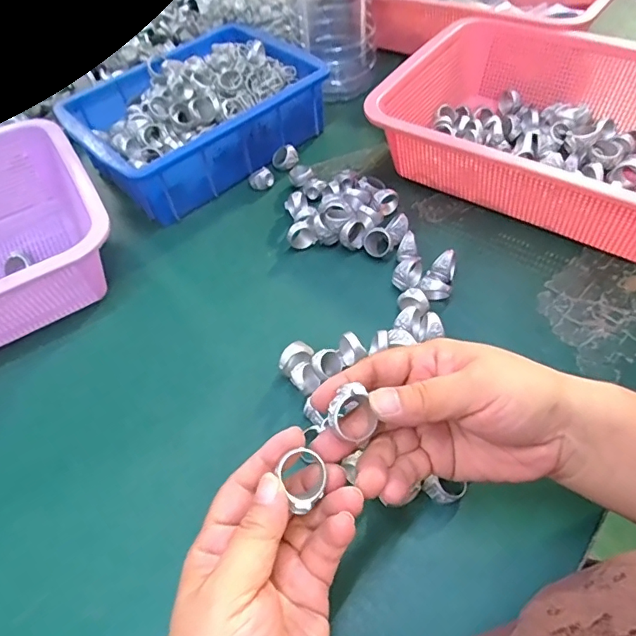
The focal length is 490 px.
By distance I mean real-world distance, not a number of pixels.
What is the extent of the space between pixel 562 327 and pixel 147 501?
0.331 metres

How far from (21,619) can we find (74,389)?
0.163m

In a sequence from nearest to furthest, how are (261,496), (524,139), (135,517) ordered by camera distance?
1. (261,496)
2. (135,517)
3. (524,139)

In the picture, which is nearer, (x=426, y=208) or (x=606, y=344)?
(x=606, y=344)

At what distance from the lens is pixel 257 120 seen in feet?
1.587

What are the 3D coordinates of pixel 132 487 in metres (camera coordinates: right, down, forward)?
(-0.130, 0.119, 0.342)

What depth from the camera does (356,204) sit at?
1.485ft

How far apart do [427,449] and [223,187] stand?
0.348m

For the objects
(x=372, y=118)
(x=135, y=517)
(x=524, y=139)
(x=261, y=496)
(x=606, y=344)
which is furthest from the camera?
(x=524, y=139)

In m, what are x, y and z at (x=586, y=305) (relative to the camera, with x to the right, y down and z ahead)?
(0.213, -0.010, 0.387)

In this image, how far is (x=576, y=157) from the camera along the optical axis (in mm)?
449

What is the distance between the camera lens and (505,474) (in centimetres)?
25.5

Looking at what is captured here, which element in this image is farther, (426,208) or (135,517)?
(426,208)

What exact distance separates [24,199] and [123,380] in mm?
254

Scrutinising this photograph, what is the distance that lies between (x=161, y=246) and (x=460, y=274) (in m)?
0.282

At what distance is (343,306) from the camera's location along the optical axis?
406mm

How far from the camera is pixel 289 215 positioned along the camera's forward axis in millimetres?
477

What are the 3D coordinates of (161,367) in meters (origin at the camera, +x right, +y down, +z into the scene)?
(-0.127, 0.040, 0.397)

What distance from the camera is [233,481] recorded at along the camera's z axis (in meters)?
0.240

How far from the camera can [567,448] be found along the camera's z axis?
0.811ft

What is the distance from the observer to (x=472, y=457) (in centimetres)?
25.9

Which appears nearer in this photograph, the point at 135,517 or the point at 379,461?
the point at 379,461

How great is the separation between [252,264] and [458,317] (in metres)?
0.189
